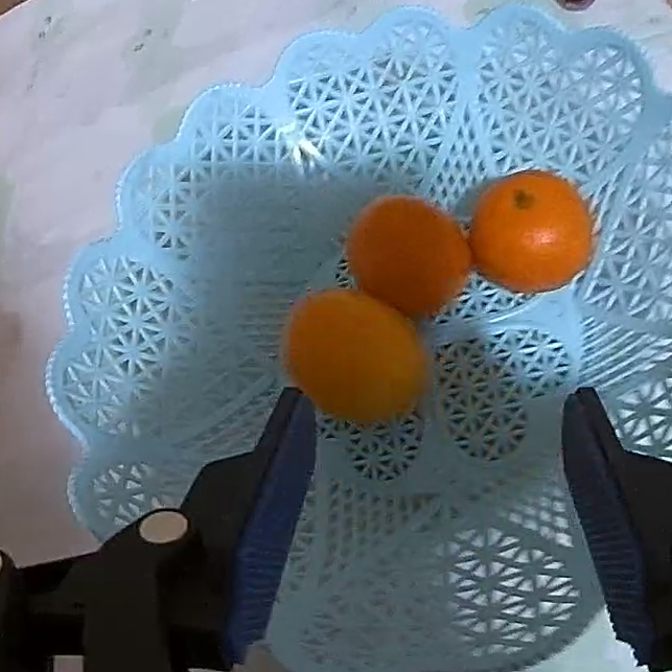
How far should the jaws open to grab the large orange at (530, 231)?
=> 37 mm
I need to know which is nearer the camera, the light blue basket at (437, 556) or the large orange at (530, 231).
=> The light blue basket
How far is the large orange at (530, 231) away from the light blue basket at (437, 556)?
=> 96 mm
